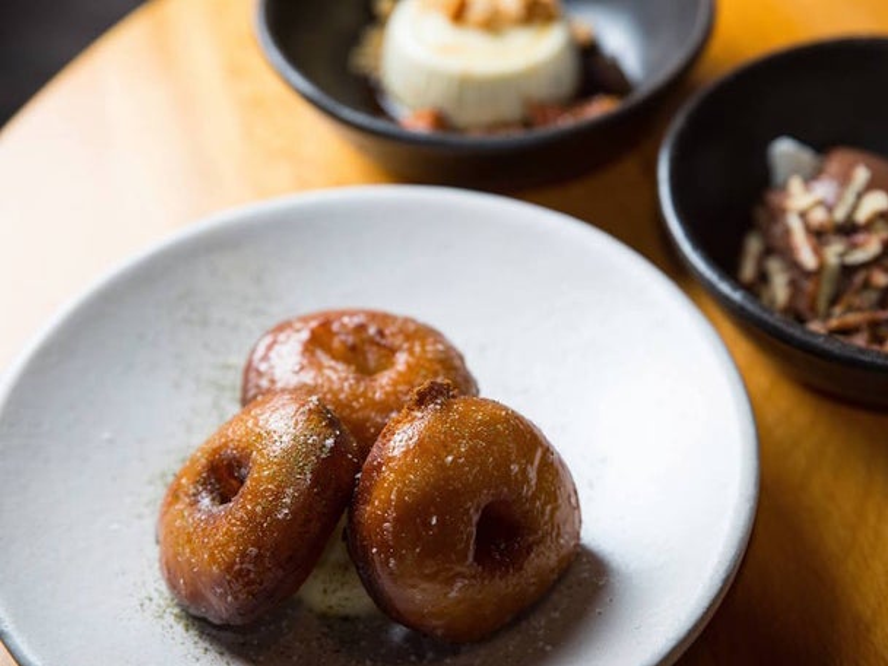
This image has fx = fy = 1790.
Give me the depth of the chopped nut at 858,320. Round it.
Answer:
0.59 meters or so.
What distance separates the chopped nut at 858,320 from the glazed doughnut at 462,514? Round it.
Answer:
Around 0.18 meters, point to point.
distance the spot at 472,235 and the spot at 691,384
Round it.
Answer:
I'd say 0.10 meters.
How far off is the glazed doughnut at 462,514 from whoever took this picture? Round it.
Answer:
Somewhere near 0.47 meters.
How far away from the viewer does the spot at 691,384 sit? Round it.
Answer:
0.53 meters, roughly.
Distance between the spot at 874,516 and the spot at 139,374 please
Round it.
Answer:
My estimate is 0.23 meters.
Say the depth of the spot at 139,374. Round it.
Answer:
Depth: 0.55 meters.
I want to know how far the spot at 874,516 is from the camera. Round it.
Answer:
Looks like 0.55 meters.
